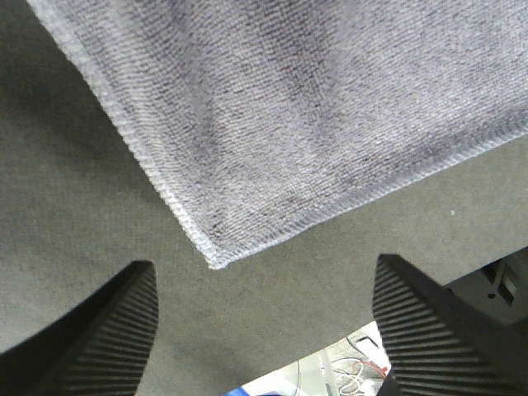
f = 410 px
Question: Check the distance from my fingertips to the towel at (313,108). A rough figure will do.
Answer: 0.06 m.

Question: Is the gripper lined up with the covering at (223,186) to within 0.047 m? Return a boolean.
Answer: True

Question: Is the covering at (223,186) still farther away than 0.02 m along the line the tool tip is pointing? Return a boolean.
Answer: True

